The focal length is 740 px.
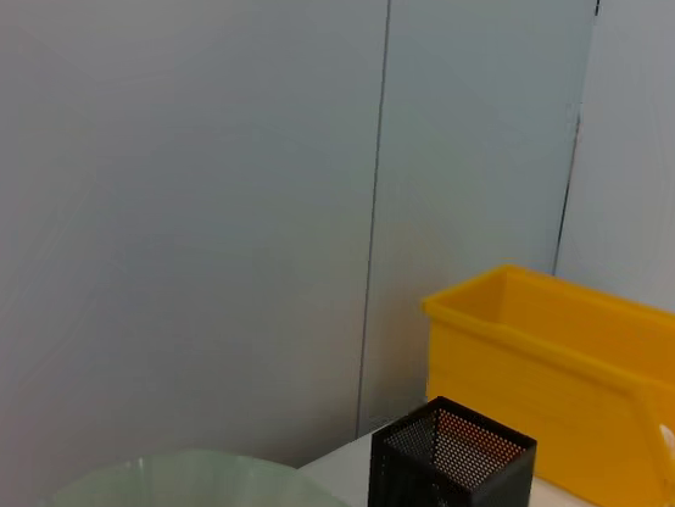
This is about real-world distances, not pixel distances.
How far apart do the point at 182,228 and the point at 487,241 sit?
1.353 feet

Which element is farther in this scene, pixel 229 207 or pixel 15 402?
pixel 229 207

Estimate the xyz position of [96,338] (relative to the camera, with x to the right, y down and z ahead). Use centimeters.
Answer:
(-14.8, 5.2, 45.6)

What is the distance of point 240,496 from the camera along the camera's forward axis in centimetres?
49.3

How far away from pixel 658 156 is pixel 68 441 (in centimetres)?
69.4

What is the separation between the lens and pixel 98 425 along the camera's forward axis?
0.47 m

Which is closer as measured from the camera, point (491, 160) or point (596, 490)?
point (596, 490)

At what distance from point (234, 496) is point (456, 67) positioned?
40.8 cm

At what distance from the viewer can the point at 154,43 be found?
42.8cm

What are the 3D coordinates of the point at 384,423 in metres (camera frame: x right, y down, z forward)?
(0.045, 0.163, 0.716)

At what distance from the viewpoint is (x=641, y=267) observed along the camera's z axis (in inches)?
35.11

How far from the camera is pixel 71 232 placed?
423 mm

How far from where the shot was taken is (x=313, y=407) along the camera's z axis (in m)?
0.63

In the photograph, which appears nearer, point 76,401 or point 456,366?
point 76,401

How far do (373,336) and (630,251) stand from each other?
0.40m

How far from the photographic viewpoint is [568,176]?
923 millimetres

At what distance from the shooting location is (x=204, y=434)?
0.55 metres

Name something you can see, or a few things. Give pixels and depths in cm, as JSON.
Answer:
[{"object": "pale grey panelled wall", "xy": [185, 191], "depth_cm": 47.4}]
